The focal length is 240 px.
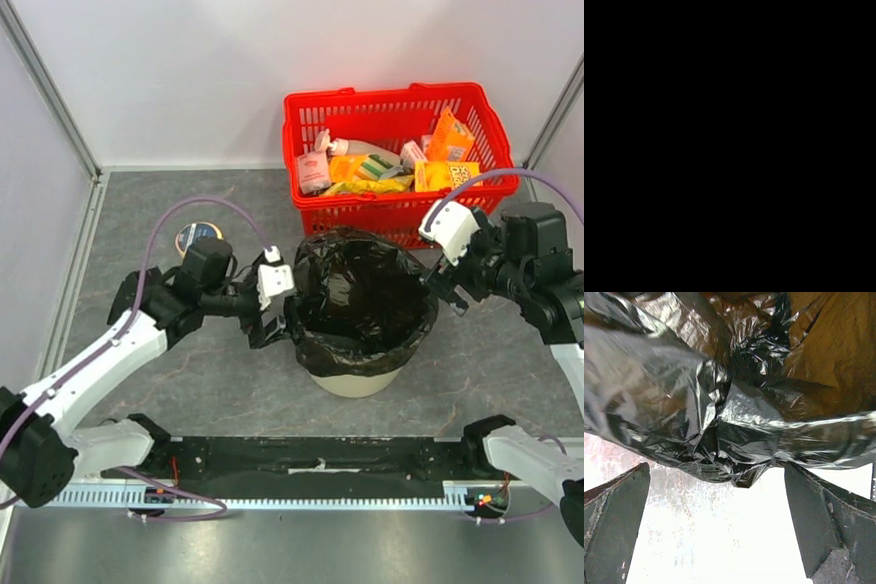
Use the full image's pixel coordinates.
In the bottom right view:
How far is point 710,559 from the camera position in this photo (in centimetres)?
30.1

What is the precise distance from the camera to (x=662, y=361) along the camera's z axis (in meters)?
0.084

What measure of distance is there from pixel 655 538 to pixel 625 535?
223 mm

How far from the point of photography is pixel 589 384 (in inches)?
3.25

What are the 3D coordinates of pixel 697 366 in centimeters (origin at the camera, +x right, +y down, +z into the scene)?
(-1.2, -2.6, 8.6)

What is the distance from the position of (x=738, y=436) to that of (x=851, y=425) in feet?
0.144

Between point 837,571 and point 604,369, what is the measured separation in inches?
4.31

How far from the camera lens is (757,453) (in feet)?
0.343

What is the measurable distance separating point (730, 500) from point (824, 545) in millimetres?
224

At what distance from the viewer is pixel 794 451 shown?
4.00 inches

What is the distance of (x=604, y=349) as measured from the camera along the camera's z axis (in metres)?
0.082

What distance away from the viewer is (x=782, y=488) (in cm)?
31.3

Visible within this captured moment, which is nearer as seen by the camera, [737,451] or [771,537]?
[737,451]

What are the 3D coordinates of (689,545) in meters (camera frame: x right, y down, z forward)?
(-0.052, 0.139, 0.305)

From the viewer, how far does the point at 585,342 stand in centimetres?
8.1

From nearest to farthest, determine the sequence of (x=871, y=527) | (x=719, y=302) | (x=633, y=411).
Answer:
(x=871, y=527) < (x=633, y=411) < (x=719, y=302)

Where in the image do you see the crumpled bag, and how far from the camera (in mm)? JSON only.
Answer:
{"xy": [704, 414], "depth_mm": 91}

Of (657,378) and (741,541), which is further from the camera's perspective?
(741,541)
